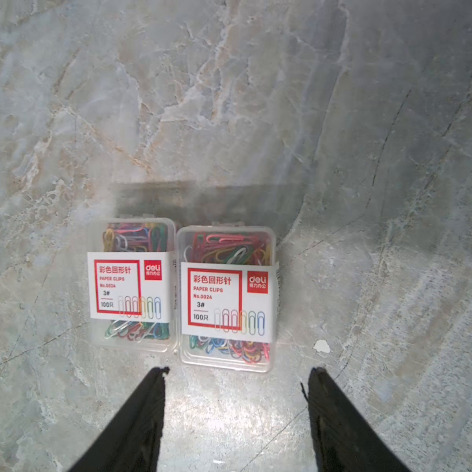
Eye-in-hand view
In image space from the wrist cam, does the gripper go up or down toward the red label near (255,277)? up
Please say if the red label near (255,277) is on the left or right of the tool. right
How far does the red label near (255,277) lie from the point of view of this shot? 12.9 centimetres
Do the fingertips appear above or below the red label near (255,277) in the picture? below
